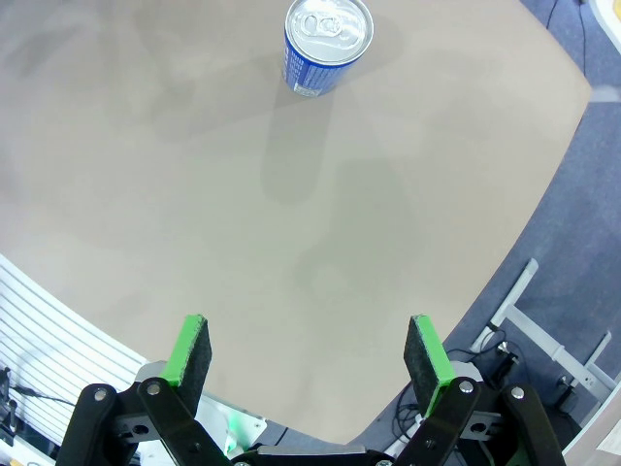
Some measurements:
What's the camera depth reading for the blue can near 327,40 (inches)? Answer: 7.3 in.
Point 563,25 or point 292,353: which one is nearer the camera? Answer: The nearer one is point 292,353.
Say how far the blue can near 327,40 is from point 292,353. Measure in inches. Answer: About 12.6 in apart.
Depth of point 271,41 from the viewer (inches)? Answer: Roughly 11.8 in from the viewpoint.
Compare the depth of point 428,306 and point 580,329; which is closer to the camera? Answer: Looks like point 428,306.
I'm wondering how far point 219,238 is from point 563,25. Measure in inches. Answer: I'd say 68.0 in.
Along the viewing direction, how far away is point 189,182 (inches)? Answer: It's about 12.9 in away.
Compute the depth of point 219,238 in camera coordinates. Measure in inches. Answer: Point 219,238 sits about 13.6 in away.
